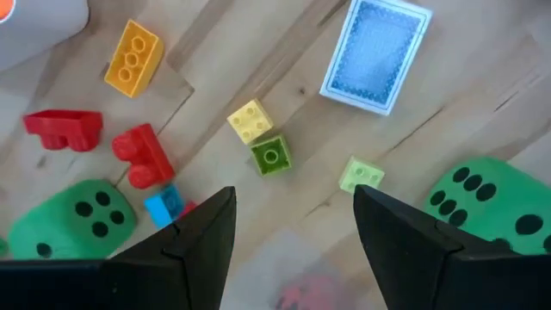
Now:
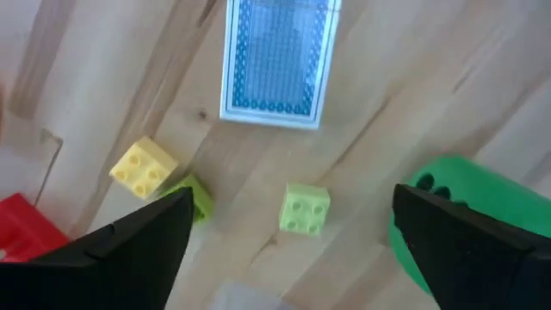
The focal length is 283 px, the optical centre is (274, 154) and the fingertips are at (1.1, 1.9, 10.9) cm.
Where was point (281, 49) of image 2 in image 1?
[376, 53]
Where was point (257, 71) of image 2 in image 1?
[355, 65]
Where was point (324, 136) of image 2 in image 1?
[389, 124]
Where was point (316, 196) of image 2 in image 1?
[374, 168]
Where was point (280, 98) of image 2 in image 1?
[366, 88]
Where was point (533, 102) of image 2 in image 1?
out of view
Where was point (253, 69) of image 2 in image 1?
[352, 63]
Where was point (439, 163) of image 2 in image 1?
[476, 161]
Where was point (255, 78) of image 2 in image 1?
[352, 70]
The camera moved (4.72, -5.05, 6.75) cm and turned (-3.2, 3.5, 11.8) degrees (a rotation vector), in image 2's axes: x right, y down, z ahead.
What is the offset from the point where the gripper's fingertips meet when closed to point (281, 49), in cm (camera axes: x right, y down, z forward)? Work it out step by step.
Same point in image 1: (376, 53)
Lens distortion: small
With the camera's turn undone = (376, 53) rotated by (3.2, -3.5, -11.8) degrees = (335, 20)
Parallax in x = 335 - 281 = 54 px
Pixels from centre = 335 - 274 = 61 px
Depth = (focal length * move right - pixels from centre * move ahead) / parallax = (283 * 4.72 - 61 * 6.75) / 54 = (1335.76 - 411.75) / 54 = 924.01 / 54 = 17.1 cm
Right of the camera = (x - centre x) * depth / focal length = (281 - 274) * 17.1 / 283 = 0.4 cm
Down from the camera = (y - centre y) * depth / focal length = (49 - 154) * 17.1 / 283 = -6.3 cm
From the fingertips = (right, down, depth) - fingertips = (0.4, -6.3, 17.1) - (1.1, 1.9, 10.9) = (-0.7, -8.2, 6.2) cm
Between the fingers? no
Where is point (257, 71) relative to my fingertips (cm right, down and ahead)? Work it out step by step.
Same point in image 1: (355, 65)
Lens distortion: small
With the camera's turn undone = (355, 65) rotated by (3.2, -3.5, -11.8) degrees = (317, 36)
Parallax in x = 317 - 257 = 60 px
Pixels from centre = 317 - 274 = 43 px
Depth = (focal length * move right - pixels from centre * move ahead) / parallax = (283 * 4.72 - 43 * 6.75) / 60 = (1335.76 - 290.25) / 60 = 1045.51 / 60 = 17.4 cm
Right of the camera = (x - centre x) * depth / focal length = (257 - 274) * 17.4 / 283 = -1.0 cm
Down from the camera = (y - centre y) * depth / focal length = (71 - 154) * 17.4 / 283 = -5.1 cm
From the fingertips = (right, down, depth) - fingertips = (-1.0, -5.1, 17.4) - (1.1, 1.9, 10.9) = (-2.1, -7.0, 6.5) cm
Between the fingers? no
